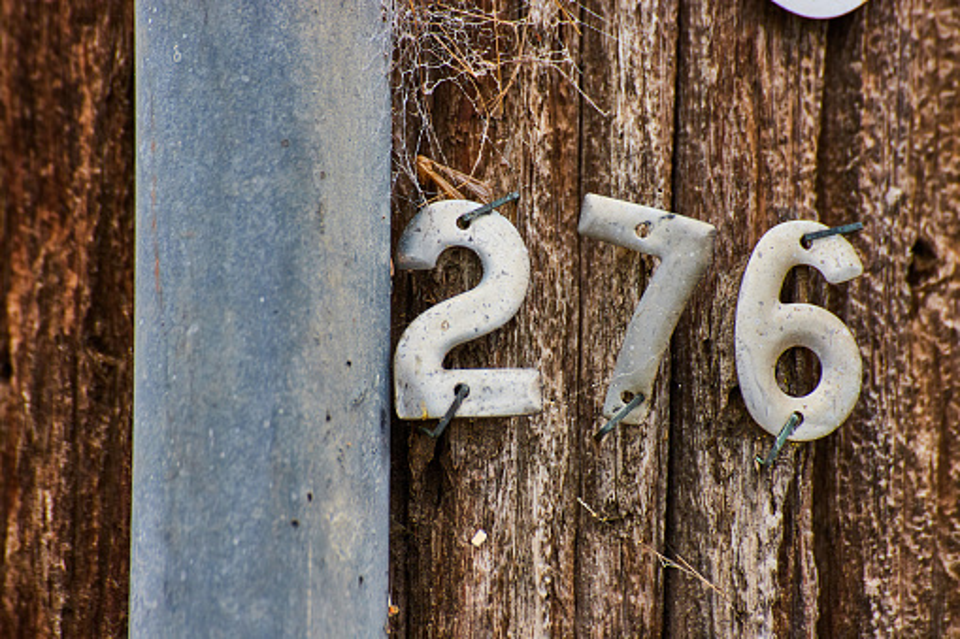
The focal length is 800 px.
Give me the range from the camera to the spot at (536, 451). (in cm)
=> 28.6 cm
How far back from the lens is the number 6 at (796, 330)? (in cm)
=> 27.4 cm
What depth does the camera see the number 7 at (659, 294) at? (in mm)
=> 272 mm
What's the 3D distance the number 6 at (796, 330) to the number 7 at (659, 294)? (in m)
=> 0.050 m
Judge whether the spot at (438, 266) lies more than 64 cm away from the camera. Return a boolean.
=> false
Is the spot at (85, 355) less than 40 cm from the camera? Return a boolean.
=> true
